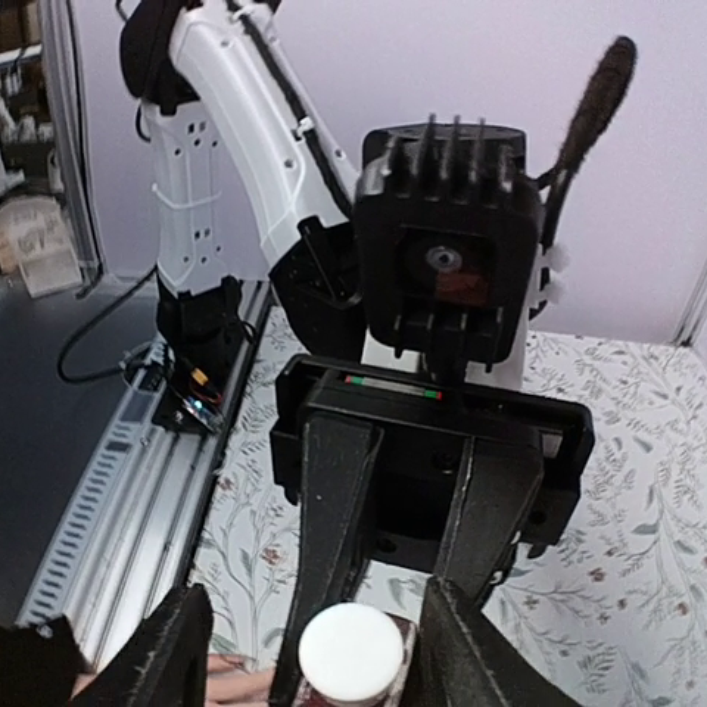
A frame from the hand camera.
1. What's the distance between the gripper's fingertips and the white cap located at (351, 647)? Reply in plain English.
From the fingertips, the distance to the white cap located at (351, 647) comes to 1.2 inches.
